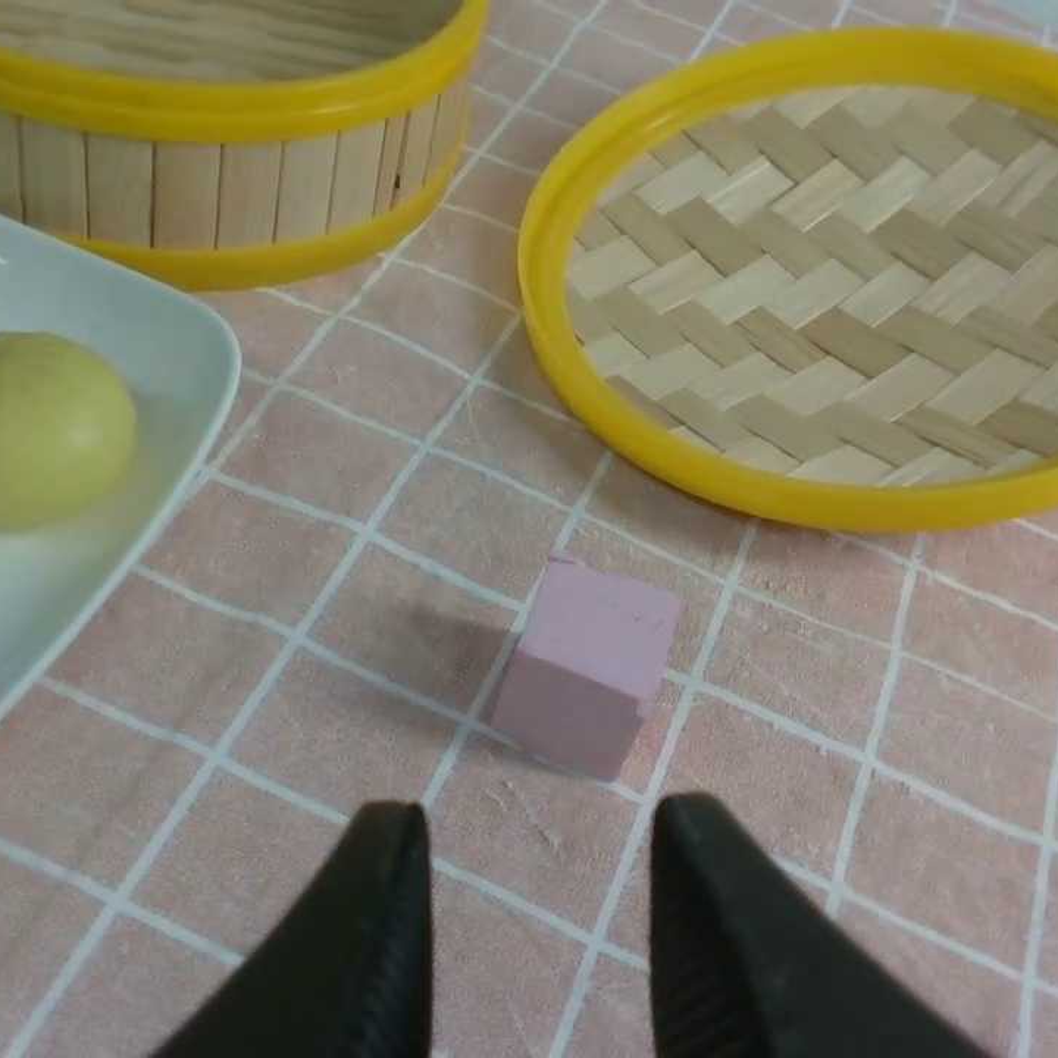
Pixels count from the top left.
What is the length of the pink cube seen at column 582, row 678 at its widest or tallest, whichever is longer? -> 0.049 m.
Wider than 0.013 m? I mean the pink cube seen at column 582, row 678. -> Yes.
